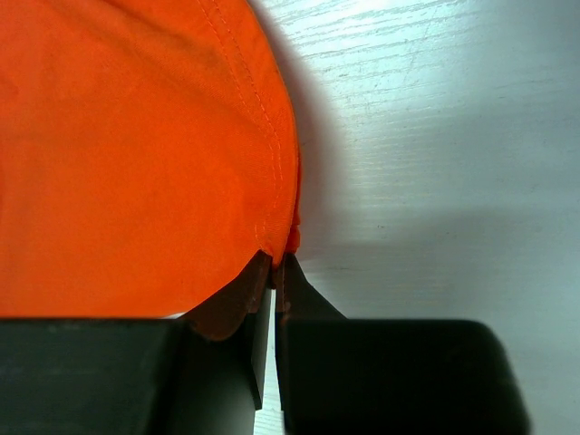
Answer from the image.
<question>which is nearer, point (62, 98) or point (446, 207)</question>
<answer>point (446, 207)</answer>
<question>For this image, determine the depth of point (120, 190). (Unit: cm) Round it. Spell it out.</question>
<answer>nineteen centimetres</answer>
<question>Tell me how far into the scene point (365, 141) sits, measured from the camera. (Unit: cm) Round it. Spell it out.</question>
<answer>fourteen centimetres</answer>
